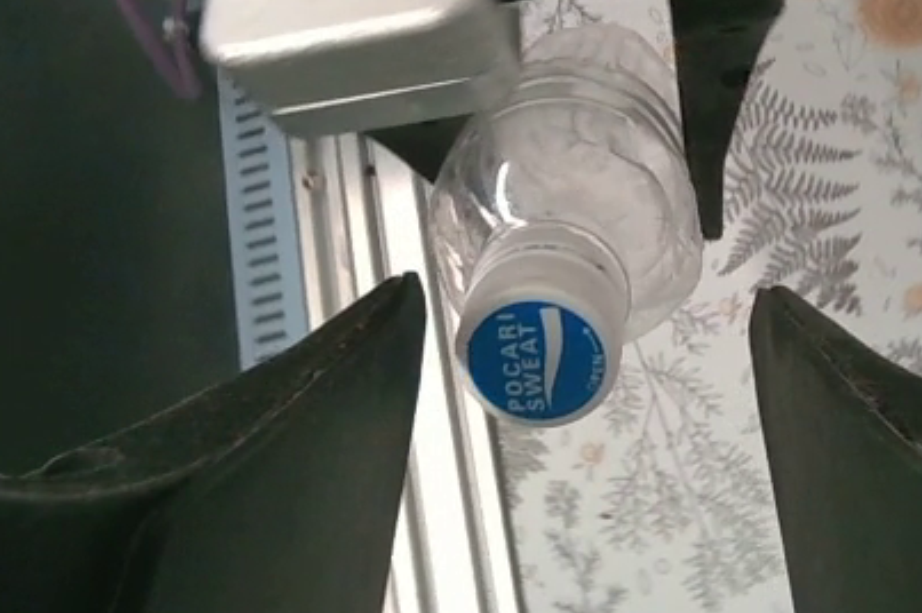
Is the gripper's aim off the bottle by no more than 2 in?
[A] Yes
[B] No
[A]

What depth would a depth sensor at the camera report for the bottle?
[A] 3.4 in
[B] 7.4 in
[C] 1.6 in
[B]

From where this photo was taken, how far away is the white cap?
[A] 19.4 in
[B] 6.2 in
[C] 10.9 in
[B]

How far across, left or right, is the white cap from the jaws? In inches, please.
left: 0.3 in

